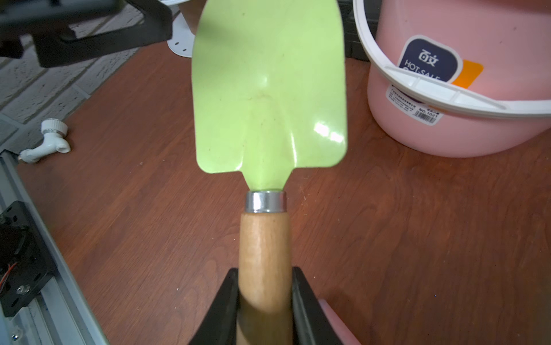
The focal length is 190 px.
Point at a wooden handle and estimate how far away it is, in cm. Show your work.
Position in the image: (265, 314)
Endpoints: (238, 278), (291, 278)
Size in the image = 291 - 238 = 53 px
True size: about 1.9 cm
Depth = focal length * true size / size in the image = 190 * 1.9 / 53 = 6.8 cm
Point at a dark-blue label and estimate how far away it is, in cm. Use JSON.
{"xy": [427, 59], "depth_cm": 14.4}
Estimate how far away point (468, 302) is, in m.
0.168
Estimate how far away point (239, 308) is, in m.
0.066
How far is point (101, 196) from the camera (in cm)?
32.5
